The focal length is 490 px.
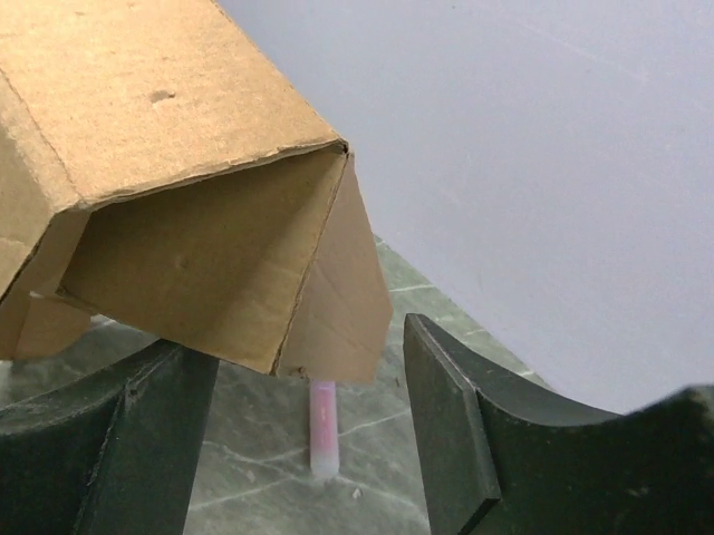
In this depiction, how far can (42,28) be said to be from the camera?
0.323 ft

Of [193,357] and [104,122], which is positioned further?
[193,357]

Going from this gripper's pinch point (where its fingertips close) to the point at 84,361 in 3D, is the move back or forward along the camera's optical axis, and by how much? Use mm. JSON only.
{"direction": "forward", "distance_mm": 262}

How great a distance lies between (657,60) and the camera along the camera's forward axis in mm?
385

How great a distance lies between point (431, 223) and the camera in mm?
594

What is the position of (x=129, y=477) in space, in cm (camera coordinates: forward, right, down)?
(8.1, -3.9, 3.6)

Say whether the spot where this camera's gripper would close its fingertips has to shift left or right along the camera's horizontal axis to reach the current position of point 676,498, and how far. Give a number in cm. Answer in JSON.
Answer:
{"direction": "right", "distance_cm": 3.9}

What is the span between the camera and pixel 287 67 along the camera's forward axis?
2.309 ft

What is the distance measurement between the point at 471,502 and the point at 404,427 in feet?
1.251

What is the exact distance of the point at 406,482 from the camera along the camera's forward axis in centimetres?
40.7

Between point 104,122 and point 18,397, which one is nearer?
point 104,122

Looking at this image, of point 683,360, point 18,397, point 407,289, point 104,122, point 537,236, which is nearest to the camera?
point 104,122

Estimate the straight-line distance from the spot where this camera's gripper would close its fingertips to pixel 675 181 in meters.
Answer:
0.379

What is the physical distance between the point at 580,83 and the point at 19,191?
45.6cm

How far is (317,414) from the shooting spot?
419 millimetres

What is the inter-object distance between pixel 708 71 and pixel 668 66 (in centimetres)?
2.7

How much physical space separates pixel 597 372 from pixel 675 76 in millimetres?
277

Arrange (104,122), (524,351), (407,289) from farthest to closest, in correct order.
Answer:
(407,289) > (524,351) > (104,122)

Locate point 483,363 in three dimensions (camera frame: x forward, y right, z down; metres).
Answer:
(0.102, 0.026, 0.020)

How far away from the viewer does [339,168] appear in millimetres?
105

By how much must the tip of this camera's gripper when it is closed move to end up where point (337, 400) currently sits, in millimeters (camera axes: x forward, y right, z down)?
(299, -5, 105)

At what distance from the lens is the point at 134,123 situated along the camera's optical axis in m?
0.090

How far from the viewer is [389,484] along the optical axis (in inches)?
15.82

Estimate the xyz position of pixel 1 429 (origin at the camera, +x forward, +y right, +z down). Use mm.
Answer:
(58, -45, 20)

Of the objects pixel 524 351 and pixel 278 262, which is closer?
pixel 278 262

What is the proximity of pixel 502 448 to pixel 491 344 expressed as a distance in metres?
0.508

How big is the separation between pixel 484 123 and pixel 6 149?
1.583ft
